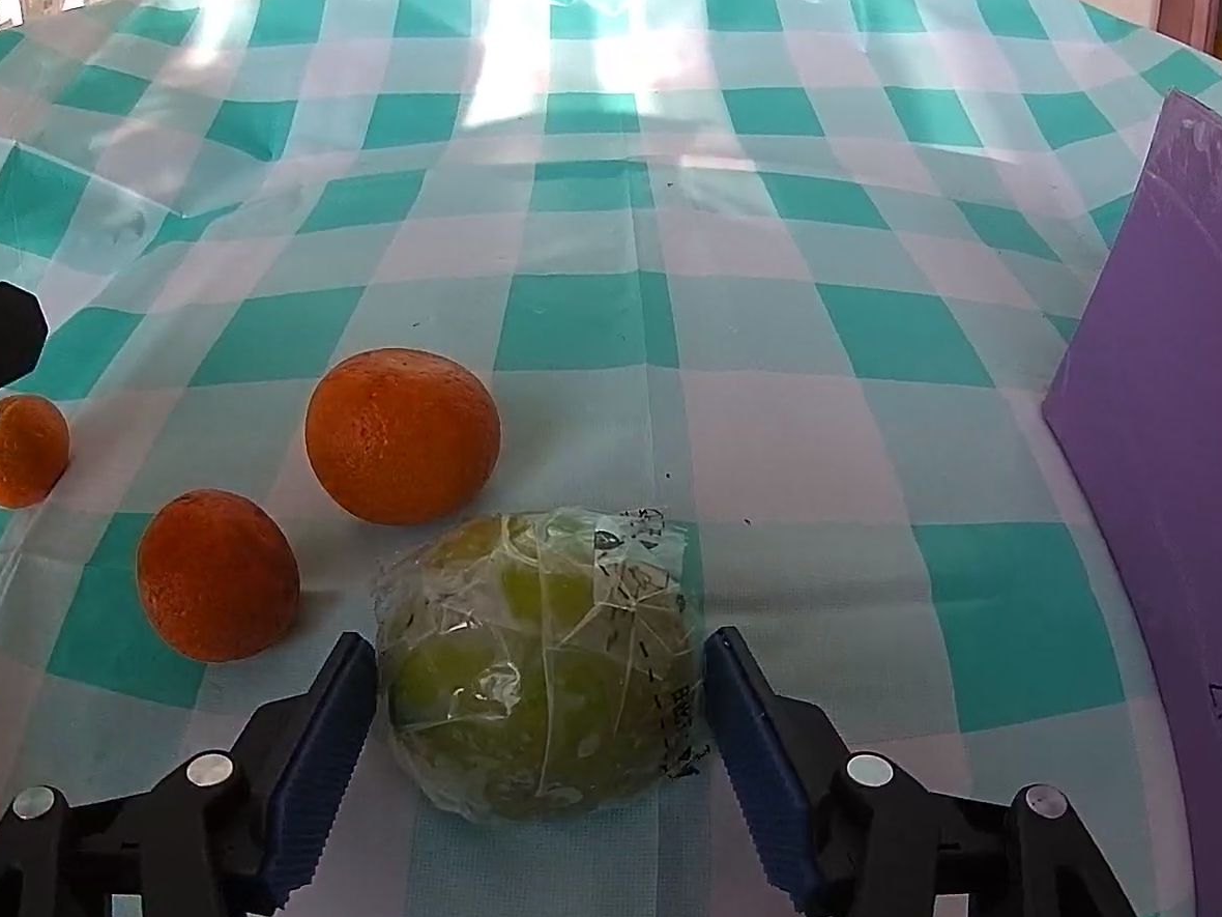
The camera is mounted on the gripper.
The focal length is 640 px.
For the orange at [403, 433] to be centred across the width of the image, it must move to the right.
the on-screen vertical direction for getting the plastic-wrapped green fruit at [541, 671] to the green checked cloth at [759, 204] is up
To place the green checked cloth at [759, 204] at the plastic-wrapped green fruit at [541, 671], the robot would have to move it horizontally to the left in the image.
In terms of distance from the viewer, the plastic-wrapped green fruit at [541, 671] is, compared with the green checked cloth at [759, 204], closer.
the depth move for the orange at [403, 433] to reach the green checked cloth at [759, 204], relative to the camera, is farther
